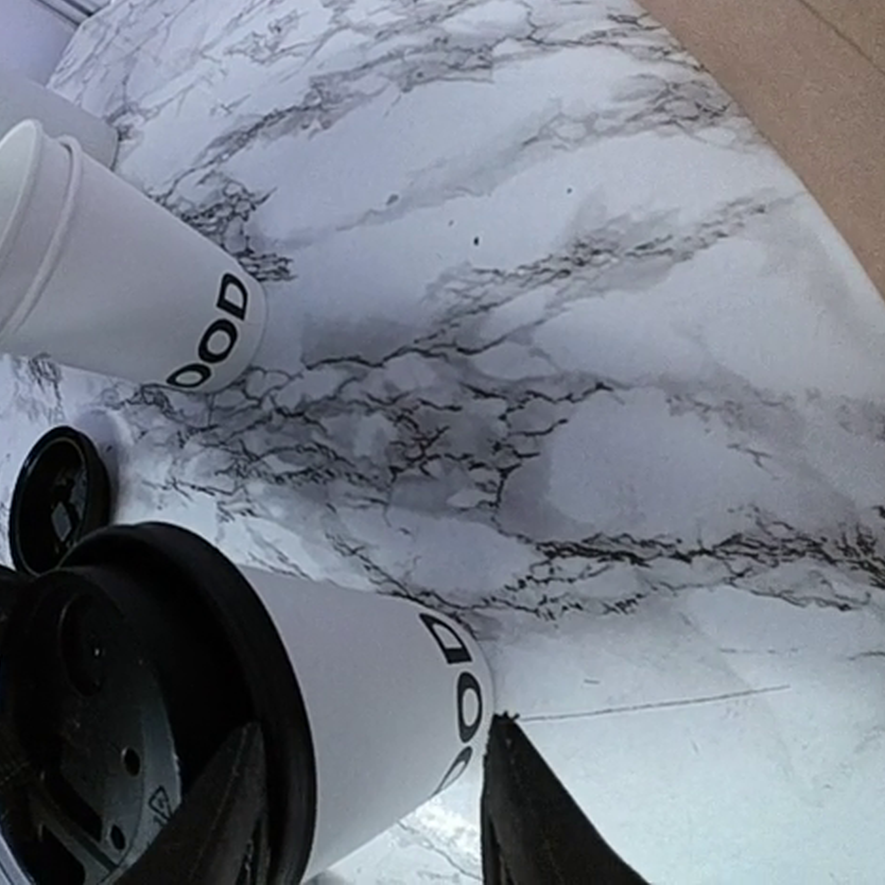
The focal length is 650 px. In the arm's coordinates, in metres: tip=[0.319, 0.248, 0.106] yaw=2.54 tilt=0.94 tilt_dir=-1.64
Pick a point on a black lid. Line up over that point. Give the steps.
Black lid: pixel (63, 488)
Spot straight below the gripper: (569, 691)
Error right in the image ≈ -0.284 m
Error up in the image ≈ 0.095 m
Image right, in the arm's axes = (cos(yaw), sin(yaw)) = (cos(2.54), sin(2.54)) = (-0.824, 0.566)
Image up, in the arm's axes = (-sin(yaw), cos(yaw)) = (-0.566, -0.824)
Move = error right · image right + error up · image up = -0.284 · (-0.824, 0.566) + 0.095 · (-0.566, -0.824) = (0.180, -0.239) m
New position = tip + move = (0.319, 0.248) + (0.180, -0.239) = (0.499, 0.009) m
Length of the move = √(0.180² + (-0.239)²) = 0.299 m
Already lined up (within 0.02 m)? 0.299 ≥ 0.02, so no
